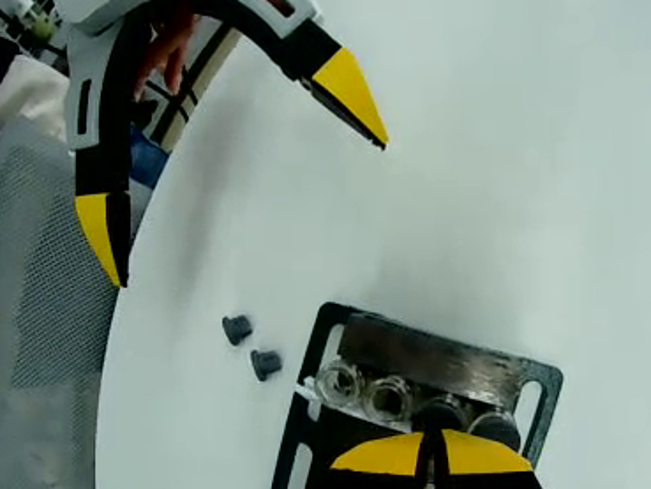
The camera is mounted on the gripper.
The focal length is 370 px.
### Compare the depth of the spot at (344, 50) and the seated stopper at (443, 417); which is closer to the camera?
the seated stopper at (443, 417)

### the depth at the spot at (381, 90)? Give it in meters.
0.247 meters

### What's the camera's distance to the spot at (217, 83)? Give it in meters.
0.309 meters

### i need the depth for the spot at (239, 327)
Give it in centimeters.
22.1 centimeters

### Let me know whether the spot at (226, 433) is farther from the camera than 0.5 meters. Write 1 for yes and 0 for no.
0

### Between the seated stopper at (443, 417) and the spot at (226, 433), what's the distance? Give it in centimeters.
15.9 centimeters

